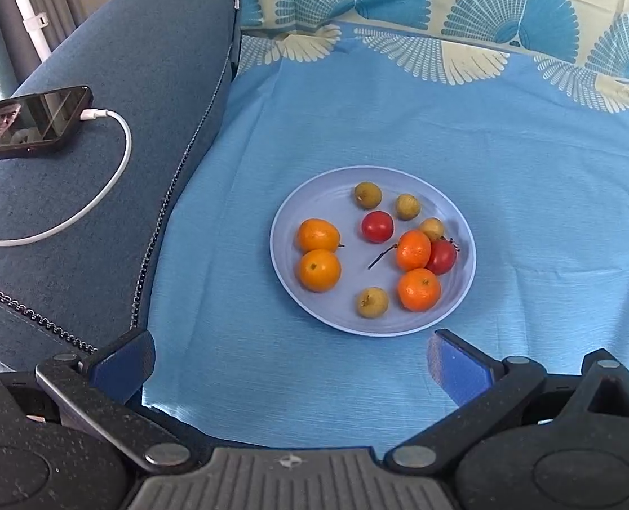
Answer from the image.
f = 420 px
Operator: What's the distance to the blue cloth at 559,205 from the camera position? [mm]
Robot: around 438 millimetres
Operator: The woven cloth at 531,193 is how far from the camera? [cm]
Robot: around 44.8 centimetres
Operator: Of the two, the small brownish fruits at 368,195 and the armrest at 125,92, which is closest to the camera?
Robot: the armrest
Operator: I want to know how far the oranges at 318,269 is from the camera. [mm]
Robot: around 355 millimetres
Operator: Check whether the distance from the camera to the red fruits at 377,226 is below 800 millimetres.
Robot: yes
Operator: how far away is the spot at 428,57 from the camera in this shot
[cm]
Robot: around 58.7 centimetres
